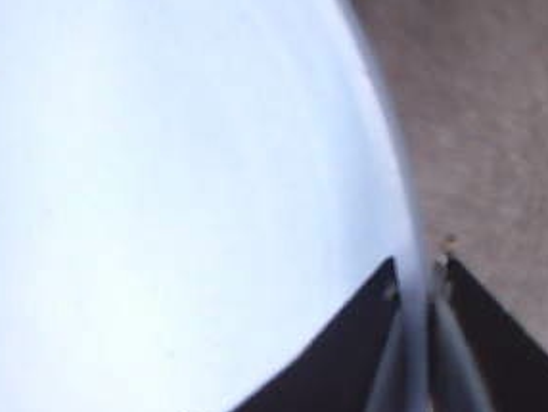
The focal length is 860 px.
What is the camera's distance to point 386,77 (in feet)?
0.70

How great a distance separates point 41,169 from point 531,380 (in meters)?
0.12

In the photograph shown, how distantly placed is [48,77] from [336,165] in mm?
66

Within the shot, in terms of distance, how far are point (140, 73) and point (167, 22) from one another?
1.3 cm

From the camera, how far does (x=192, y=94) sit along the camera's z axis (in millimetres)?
159

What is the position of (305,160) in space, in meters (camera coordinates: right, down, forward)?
(0.005, -0.008, 0.148)

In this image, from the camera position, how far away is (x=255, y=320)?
16.3 cm

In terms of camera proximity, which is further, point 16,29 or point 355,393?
point 16,29

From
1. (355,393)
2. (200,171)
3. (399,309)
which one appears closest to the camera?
(355,393)

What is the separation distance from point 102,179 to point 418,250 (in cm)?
8.1

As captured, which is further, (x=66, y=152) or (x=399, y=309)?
(x=66, y=152)

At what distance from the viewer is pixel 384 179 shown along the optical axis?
11.6 cm

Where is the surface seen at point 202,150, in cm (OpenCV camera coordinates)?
(-1.3, -1.0, 16.2)

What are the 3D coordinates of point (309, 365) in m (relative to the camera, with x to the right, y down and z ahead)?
(0.004, 0.017, 0.098)

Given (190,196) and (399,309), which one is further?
(190,196)

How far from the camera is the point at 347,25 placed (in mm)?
112

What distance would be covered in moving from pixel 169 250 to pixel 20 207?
38 millimetres

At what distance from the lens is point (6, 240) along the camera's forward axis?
0.641ft

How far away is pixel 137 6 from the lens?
160 mm

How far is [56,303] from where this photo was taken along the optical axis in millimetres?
192

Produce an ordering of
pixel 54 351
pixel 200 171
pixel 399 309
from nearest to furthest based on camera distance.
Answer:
1. pixel 399 309
2. pixel 200 171
3. pixel 54 351

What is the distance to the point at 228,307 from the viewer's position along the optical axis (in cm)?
16.7
